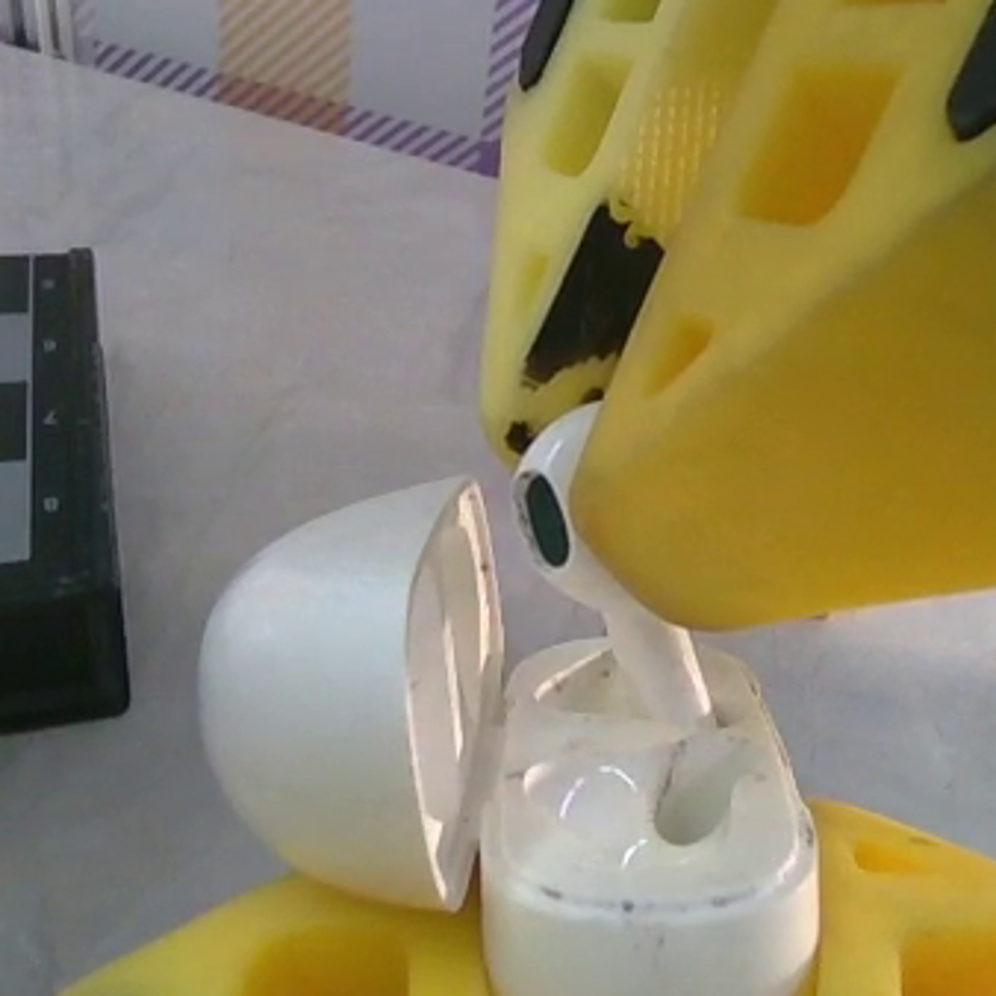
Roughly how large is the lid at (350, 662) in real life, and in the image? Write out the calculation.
True size ~ 2.3 cm
Opposite edges: (350, 508), (350, 891)
Apparent size = 891 - 508 = 383 px
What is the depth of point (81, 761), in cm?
28.2
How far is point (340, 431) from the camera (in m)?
0.41
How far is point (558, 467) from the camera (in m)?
0.08
